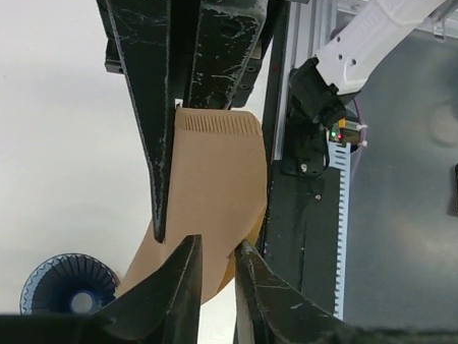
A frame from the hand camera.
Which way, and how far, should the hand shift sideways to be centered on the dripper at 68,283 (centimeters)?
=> 16.9 centimeters to the left.
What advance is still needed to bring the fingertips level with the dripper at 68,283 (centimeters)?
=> About 13.5 centimeters.
